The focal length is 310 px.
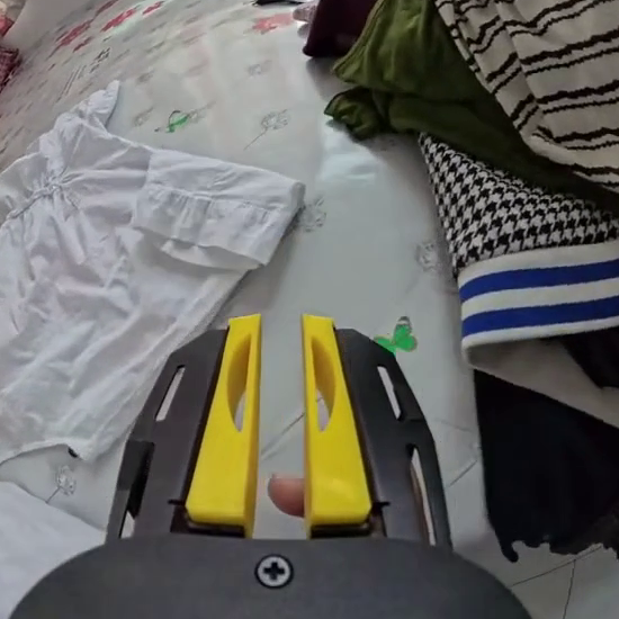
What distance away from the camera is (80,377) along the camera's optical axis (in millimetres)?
311

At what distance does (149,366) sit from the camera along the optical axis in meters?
0.305

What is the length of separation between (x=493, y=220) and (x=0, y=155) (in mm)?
1299

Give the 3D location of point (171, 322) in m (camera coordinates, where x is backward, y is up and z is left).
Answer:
(-0.317, -0.013, 0.148)

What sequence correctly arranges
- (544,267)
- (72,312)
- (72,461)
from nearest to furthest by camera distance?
(544,267)
(72,461)
(72,312)

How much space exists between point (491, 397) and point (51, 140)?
812mm

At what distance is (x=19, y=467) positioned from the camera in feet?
0.932

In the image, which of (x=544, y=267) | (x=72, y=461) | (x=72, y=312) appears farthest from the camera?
(x=72, y=312)

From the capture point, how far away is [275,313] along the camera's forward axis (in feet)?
0.988

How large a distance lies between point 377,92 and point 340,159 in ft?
0.295

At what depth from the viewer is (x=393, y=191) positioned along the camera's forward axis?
32.3 centimetres

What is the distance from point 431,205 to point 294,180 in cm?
14.6

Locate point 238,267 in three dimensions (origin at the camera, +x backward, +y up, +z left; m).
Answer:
(-0.318, 0.044, 0.073)

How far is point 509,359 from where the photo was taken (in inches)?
9.42

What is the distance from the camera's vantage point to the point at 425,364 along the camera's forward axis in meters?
0.266

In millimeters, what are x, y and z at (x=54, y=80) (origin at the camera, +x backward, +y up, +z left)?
(-728, 875, 891)

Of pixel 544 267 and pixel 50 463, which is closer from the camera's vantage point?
pixel 544 267

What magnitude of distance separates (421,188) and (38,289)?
52.5 cm

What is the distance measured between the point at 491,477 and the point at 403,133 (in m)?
0.370

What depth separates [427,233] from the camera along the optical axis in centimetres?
30.4

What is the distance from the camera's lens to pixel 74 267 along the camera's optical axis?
1.174ft

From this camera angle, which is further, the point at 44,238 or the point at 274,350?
the point at 44,238
